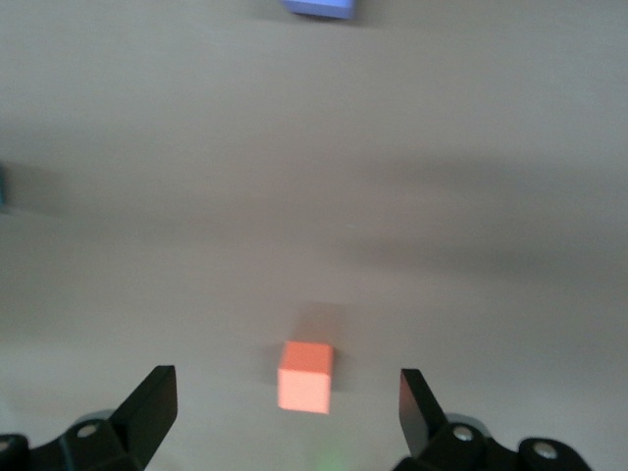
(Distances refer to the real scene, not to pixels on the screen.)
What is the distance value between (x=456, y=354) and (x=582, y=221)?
22.4 cm

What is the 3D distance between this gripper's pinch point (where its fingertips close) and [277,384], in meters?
0.422

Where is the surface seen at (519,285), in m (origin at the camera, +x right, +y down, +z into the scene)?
(0.248, 0.059, 0.461)

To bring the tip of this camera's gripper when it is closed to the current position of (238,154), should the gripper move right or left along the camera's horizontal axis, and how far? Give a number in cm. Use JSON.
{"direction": "left", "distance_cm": 7.7}

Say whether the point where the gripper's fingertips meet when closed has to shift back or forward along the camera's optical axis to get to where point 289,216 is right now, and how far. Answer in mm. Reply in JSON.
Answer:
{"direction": "forward", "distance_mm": 288}

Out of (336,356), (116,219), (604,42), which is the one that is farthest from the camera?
(336,356)

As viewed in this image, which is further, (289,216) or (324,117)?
(289,216)

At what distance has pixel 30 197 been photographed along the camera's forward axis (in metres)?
0.471

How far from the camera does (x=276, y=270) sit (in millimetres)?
481

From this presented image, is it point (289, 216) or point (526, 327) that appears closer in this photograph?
point (289, 216)

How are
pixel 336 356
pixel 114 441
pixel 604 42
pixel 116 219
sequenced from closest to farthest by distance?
pixel 114 441, pixel 604 42, pixel 116 219, pixel 336 356

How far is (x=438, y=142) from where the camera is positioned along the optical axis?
40.6 cm

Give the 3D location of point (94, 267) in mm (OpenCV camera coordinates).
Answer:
(-295, 40, 502)

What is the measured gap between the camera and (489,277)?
46.0 cm

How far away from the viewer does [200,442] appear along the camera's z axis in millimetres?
615

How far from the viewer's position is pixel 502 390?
52.3 centimetres

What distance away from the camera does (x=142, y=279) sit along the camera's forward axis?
1.652 ft

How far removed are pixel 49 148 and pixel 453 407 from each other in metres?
0.628

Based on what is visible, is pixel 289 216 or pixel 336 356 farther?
pixel 336 356

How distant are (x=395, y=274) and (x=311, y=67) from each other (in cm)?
25.6

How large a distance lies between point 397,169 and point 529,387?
35.9 centimetres

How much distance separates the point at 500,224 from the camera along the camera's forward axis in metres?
0.434

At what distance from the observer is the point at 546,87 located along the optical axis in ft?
1.238

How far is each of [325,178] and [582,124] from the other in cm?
27.2

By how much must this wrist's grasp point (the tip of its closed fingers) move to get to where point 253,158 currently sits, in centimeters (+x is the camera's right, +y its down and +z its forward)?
(-6.0, -14.9, 26.6)

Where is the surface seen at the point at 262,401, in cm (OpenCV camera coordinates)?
(-8.1, 24.8, 56.9)

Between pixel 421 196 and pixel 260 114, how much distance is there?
0.658 feet
